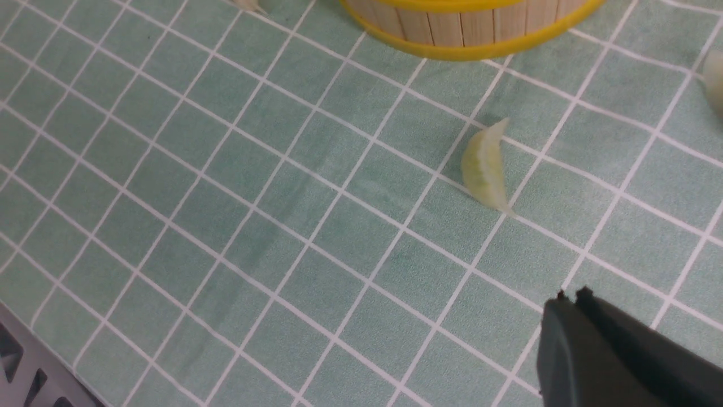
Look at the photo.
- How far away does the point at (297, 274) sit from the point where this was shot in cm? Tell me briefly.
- Looks like 33.0 centimeters.
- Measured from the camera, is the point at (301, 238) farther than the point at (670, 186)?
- Yep.
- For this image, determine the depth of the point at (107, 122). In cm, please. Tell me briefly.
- Approximately 39.6 centimeters.
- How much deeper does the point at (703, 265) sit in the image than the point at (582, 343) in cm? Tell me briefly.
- Close to 18.6 centimeters.
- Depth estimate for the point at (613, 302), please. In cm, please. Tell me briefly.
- Around 28.2 centimeters.
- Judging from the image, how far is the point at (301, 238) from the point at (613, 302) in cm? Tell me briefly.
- Just about 18.9 centimeters.
